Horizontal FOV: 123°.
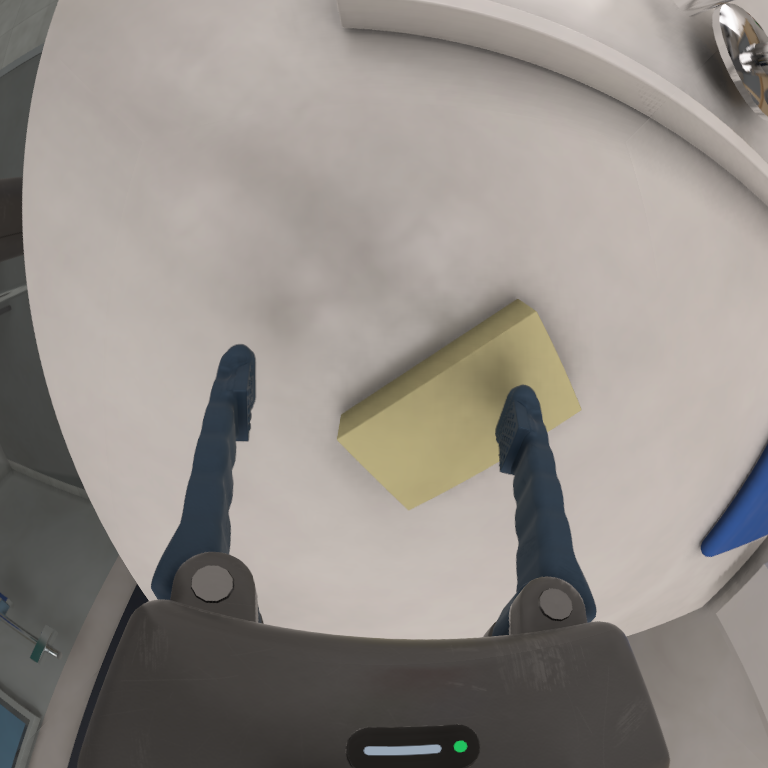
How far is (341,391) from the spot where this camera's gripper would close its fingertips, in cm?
6.5

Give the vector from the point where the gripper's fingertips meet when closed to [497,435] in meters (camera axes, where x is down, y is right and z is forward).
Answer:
(0.023, 0.060, 0.001)

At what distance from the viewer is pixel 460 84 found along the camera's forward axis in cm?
14.9

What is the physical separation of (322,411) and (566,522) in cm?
17.9

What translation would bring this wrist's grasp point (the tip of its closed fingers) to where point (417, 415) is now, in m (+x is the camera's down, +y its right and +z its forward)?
(0.015, 0.021, 0.033)

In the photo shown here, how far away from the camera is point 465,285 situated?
8.04 inches

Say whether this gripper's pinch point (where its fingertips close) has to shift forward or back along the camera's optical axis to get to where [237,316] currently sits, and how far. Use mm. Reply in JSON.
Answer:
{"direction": "forward", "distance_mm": 33}

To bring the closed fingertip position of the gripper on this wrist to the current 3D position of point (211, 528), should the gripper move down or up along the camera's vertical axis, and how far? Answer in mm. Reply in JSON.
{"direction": "down", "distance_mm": 31}

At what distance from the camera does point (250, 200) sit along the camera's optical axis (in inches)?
7.02

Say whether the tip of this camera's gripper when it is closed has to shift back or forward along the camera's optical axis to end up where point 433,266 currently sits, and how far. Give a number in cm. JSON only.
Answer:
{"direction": "forward", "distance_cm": 2.2}

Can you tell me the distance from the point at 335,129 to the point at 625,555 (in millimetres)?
531

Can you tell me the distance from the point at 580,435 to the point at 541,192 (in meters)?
0.186

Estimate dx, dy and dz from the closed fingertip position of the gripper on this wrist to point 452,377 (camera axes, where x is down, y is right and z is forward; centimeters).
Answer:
(-0.8, 4.0, 2.2)

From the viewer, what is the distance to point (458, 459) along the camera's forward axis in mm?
225

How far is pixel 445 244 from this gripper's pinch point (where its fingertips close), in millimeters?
93

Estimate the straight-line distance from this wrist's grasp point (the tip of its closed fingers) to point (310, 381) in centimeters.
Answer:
7.3

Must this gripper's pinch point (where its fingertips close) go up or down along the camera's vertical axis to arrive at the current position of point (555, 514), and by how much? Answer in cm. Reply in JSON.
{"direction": "down", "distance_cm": 3.7}

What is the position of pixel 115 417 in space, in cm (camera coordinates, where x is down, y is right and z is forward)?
(2.9, -22.8, 24.4)

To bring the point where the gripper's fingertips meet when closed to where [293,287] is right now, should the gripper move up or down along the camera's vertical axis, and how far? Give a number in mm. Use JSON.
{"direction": "up", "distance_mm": 61}

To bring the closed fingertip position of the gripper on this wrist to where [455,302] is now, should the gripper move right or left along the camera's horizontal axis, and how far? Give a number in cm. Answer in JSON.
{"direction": "right", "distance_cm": 4.4}
